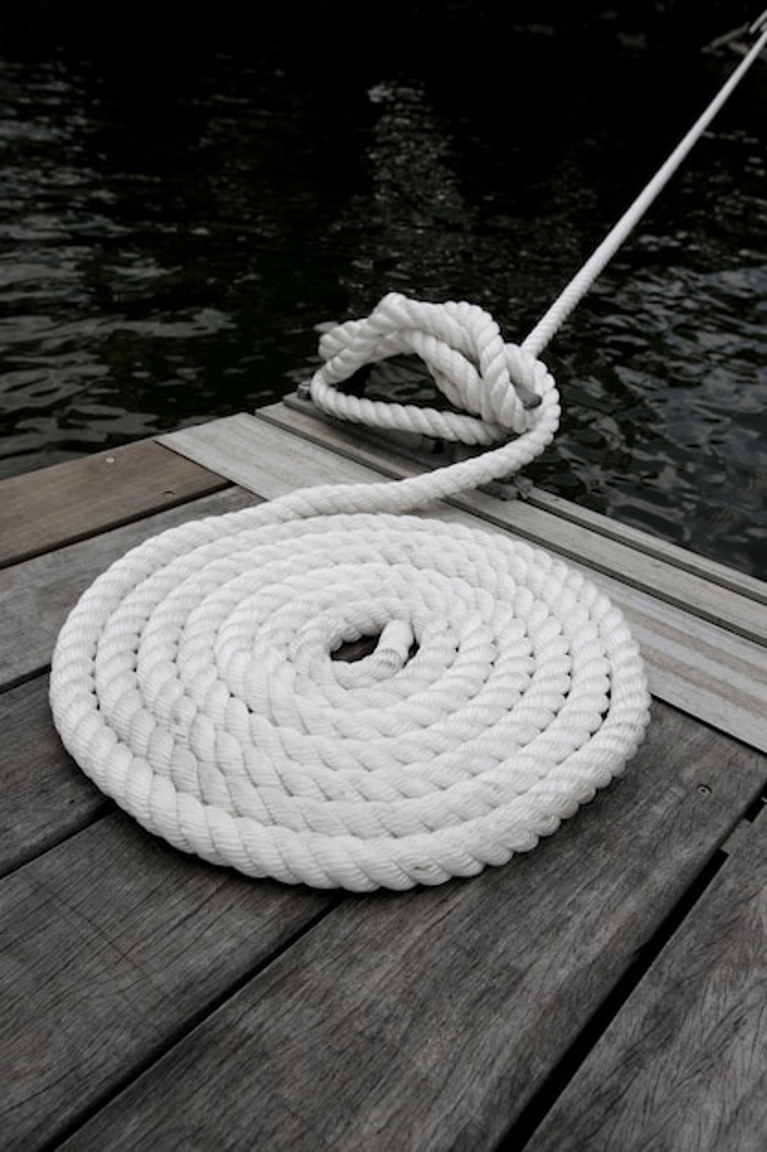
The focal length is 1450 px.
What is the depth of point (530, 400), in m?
1.528
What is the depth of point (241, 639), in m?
1.208
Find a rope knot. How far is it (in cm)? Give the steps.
Position in the image: (438, 356)
Edge pixels: (320, 352), (554, 396)
Apparent size = sqrt((554 - 320)^2 + (396 - 352)^2) = 238 px
Physical size: about 25.0 cm
Depth = focal length * physical size / apparent size = 1450 * 25.0 / 238 = 152.3 cm
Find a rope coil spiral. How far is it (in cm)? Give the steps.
Position in the image: (389, 720)
Edge pixels: (118, 803), (538, 549)
Apparent size = sqrt((538 - 118)^2 + (803 - 549)^2) = 491 px
Physical size: about 39.9 cm
Depth = focal length * physical size / apparent size = 1450 * 39.9 / 491 = 117.8 cm
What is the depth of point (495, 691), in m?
1.173
